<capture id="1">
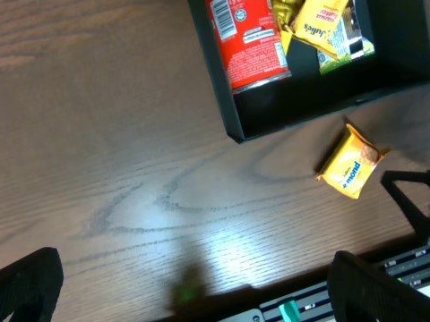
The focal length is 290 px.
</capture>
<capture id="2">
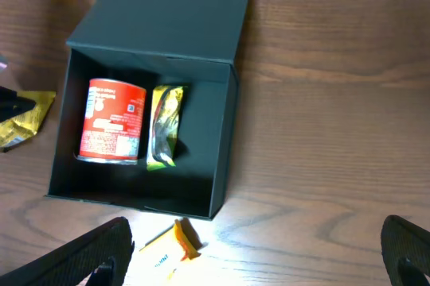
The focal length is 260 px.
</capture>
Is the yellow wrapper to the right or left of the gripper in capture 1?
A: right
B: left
A
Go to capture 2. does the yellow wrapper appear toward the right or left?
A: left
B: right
A
